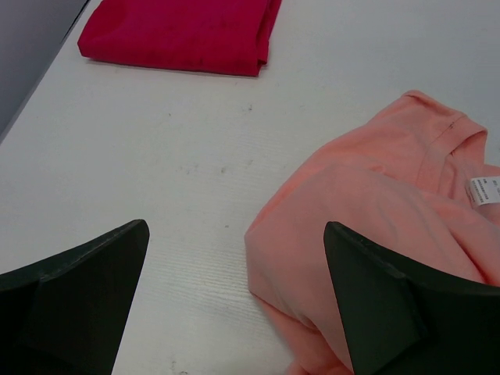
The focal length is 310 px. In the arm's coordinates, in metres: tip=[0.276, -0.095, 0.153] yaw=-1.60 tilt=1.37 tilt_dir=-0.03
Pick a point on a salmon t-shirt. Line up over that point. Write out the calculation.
Salmon t-shirt: at (375, 211)
Going straight down, the gripper lands at: (245, 283)
Error right in the picture ≈ 0.085 m
Error up in the picture ≈ 0.025 m
Picture right, in the arm's axes = (cos(yaw), sin(yaw)) = (cos(-1.60), sin(-1.60)) = (-0.029, -1.000)
Picture up, in the arm's axes = (-sin(yaw), cos(yaw)) = (1.000, -0.029)
Move = error right × picture right + error up × picture up = 0.085 × (-0.029, -1.000) + 0.025 × (1.000, -0.029) = (0.023, -0.086) m
Target = tip + move = (0.276, -0.095) + (0.023, -0.086) = (0.299, -0.181) m
Length of the move = √(0.023² + (-0.086)²) = 0.089 m
Lined up already (within 0.02 m)? 0.089 ≥ 0.02, so no
